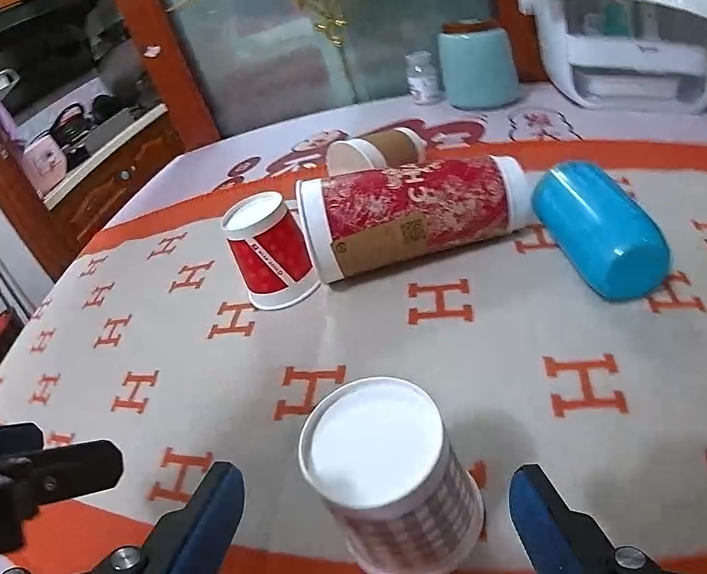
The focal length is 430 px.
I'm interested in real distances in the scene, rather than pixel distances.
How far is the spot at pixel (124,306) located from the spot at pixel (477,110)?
Approx. 53.9 centimetres
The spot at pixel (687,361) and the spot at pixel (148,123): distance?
Approx. 207.6 centimetres
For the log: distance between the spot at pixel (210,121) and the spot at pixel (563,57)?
Approx. 68.8 centimetres
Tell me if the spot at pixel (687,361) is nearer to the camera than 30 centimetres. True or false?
True
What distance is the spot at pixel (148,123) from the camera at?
Approx. 173.1 centimetres
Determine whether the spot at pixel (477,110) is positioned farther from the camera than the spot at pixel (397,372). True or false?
True
